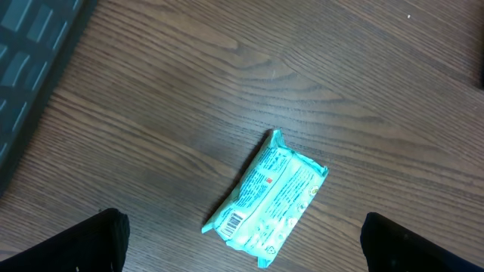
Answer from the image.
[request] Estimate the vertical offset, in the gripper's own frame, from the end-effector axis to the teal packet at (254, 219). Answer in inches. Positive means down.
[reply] 4
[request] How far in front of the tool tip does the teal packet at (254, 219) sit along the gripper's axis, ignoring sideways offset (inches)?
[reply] 4
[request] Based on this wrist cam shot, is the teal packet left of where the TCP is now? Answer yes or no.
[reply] No
